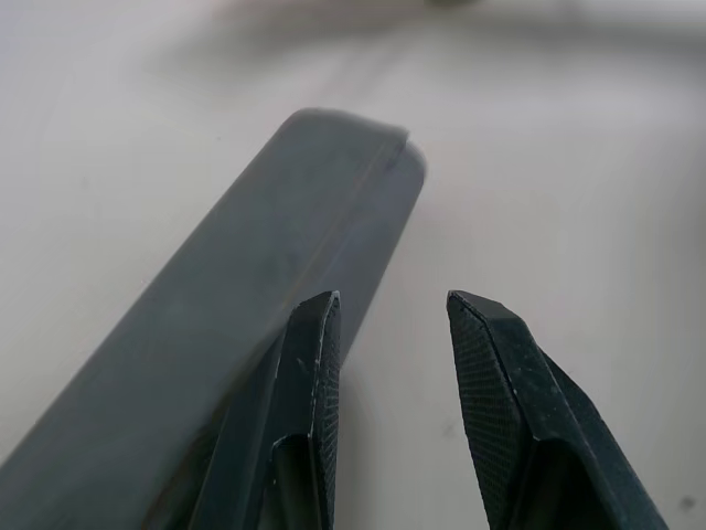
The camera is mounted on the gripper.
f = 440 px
Q1. If I'm looking through this camera, how far away is the surface at <392, 56> (centimetres)? A rough figure will do.
A1. 25

Q2. the depth at the surface at <490, 512> (centimetres)? A rough figure will do.
A2. 7

Q3. Of the surface at <383, 253> and the surface at <239, 317>, is the latter farther from the camera?
A3. No.

Q4. The surface at <141, 495> vs the surface at <361, 152>: is the first one nearer the camera?
A4. Yes.

Q5. Estimate the camera's range to the surface at <368, 225>. (Unit: centimetres) A rough figure will do.
A5. 13

Q6. For the log: distance between the surface at <239, 317> and the surface at <368, 225> (centimetres)? A rough figure will do.
A6. 5

